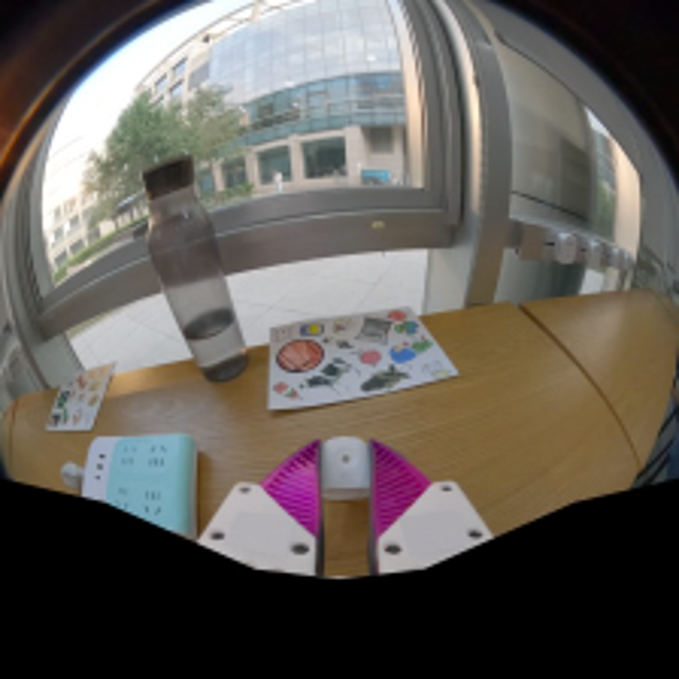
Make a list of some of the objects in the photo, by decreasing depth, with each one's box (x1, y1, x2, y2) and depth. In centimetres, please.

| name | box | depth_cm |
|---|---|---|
| sticker sheet | [270, 306, 458, 409] | 32.1 |
| clear water bottle | [142, 155, 249, 382] | 19.8 |
| light blue box | [103, 433, 197, 540] | 16.0 |

